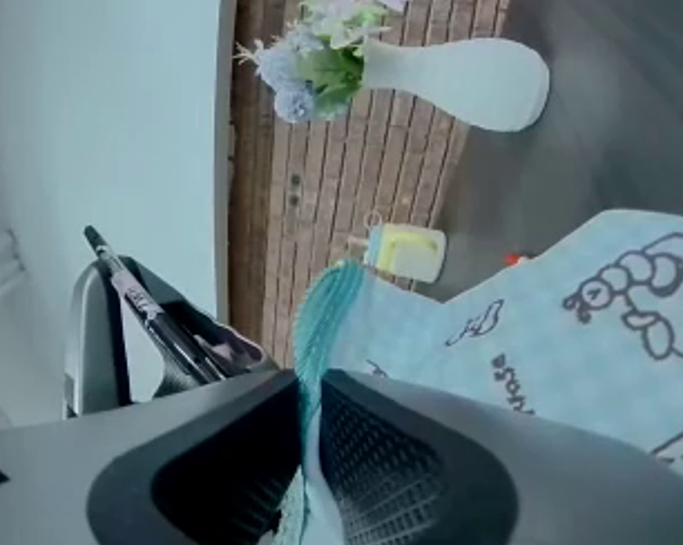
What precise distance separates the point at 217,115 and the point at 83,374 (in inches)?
37.14

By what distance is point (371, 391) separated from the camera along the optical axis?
0.320 feet

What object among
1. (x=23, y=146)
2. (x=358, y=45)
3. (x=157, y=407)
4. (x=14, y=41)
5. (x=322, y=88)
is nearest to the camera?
(x=157, y=407)

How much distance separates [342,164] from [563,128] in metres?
0.789

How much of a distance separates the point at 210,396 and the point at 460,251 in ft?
1.883

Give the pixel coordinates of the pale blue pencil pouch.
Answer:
(639,342)

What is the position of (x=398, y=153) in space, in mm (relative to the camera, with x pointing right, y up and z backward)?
(173, 348, -947)

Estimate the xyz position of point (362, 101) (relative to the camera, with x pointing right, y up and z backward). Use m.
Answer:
(0.068, 0.489, -0.891)

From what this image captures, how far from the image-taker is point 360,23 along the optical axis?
0.854ft

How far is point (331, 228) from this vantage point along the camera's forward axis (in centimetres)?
112.2

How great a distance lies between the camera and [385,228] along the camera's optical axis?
0.735 metres

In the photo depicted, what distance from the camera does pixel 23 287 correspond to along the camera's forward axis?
1628 millimetres

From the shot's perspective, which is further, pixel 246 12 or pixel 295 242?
pixel 295 242

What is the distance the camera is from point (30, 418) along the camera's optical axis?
205.3 centimetres

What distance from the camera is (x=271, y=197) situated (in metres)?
1.114

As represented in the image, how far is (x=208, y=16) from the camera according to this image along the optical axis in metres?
0.718

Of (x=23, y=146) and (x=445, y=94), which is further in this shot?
(x=23, y=146)

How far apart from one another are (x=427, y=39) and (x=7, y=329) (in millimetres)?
3044
